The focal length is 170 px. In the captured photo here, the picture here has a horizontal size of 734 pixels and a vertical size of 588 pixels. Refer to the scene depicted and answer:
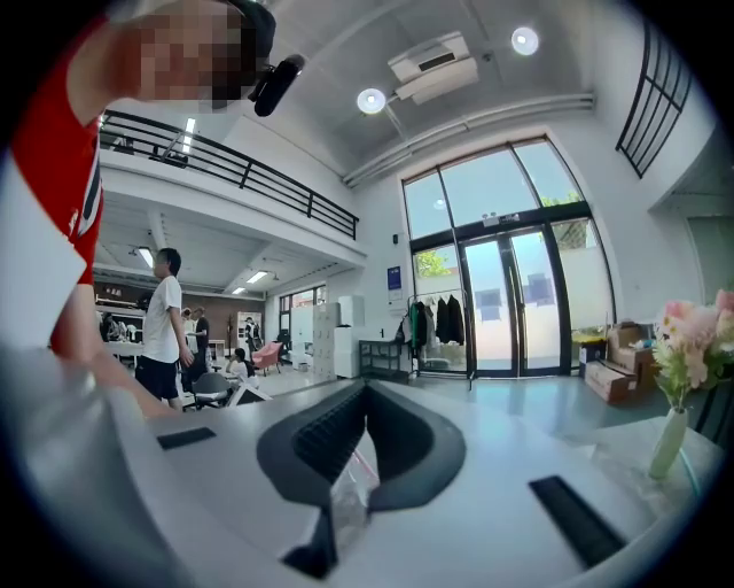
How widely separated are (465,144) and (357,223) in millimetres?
2941

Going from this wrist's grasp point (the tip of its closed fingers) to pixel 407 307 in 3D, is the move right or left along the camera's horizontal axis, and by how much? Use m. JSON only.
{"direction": "right", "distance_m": 0.699}

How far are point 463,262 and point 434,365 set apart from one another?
194.0 cm

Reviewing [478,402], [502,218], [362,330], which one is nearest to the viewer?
[478,402]

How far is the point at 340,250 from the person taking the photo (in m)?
3.22

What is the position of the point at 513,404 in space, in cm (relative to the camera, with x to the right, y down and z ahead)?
(162.3, 124.2, 141.5)

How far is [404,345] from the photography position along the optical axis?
2.97 meters

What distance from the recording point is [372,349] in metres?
3.24

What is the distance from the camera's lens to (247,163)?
2.05 meters

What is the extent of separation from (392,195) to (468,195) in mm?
1574

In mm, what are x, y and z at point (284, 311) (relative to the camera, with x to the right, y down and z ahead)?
(-2996, 620, 5821)

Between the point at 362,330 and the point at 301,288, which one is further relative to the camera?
the point at 301,288

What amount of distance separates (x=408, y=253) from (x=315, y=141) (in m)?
3.49

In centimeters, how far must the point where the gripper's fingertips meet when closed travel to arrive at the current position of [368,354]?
331.8

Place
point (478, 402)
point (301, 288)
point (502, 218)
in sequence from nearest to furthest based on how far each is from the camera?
1. point (478, 402)
2. point (502, 218)
3. point (301, 288)

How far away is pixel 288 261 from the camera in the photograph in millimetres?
3656

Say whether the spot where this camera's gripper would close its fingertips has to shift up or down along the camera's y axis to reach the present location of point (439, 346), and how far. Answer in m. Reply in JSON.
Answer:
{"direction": "down", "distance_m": 0.885}

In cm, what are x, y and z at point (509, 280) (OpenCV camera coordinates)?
(226.8, -22.0, 234.2)

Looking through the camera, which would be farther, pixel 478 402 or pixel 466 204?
pixel 466 204

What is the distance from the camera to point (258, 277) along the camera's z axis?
12.256 ft

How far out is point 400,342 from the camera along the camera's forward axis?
2.82 metres

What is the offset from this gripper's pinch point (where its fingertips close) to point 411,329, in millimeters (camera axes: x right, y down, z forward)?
(685, 503, 2605)

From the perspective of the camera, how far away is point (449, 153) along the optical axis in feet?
9.28

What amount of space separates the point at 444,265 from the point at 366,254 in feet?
5.32

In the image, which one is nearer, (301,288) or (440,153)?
(440,153)

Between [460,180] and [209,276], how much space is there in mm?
6879

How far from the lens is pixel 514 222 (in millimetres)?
2273
